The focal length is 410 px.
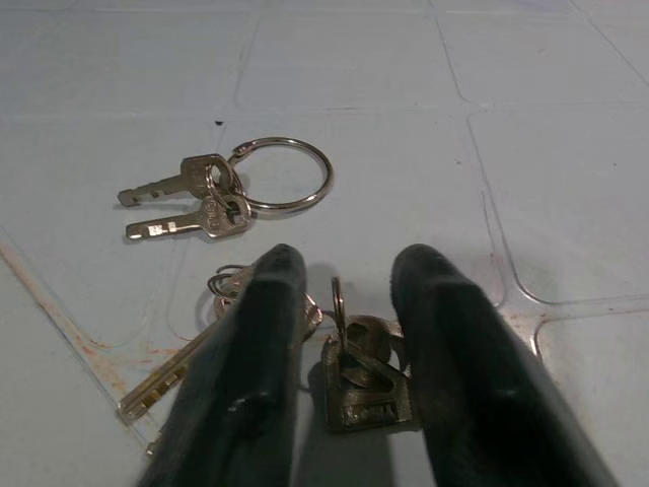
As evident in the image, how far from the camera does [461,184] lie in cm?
15.3

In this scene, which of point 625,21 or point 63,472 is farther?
point 625,21

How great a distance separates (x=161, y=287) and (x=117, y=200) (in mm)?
43

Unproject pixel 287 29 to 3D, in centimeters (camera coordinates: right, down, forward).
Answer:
(-1.9, -11.5, 22.6)

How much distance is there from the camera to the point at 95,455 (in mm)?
92

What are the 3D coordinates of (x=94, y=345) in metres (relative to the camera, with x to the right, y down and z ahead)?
(-0.062, 0.029, 0.110)

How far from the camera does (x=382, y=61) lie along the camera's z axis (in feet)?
0.690

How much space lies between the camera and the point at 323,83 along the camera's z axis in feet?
0.630

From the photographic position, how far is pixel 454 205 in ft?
0.478

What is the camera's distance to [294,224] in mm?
137

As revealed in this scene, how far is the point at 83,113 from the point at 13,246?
69mm

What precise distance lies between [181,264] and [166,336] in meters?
0.024

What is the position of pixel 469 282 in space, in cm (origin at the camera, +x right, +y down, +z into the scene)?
(3.2, 1.0, 8.7)

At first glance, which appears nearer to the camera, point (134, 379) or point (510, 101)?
point (134, 379)

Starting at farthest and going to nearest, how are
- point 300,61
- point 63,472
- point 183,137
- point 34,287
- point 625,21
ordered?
point 625,21 → point 300,61 → point 183,137 → point 34,287 → point 63,472

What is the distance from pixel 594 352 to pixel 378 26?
203 mm

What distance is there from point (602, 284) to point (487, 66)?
137 millimetres

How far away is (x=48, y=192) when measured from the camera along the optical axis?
0.145m

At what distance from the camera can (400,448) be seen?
9.6 centimetres

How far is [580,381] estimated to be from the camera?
0.107 meters

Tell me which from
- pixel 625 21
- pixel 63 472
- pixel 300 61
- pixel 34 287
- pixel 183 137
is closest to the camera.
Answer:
pixel 63 472

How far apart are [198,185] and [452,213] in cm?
8.8

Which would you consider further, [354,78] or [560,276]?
[354,78]
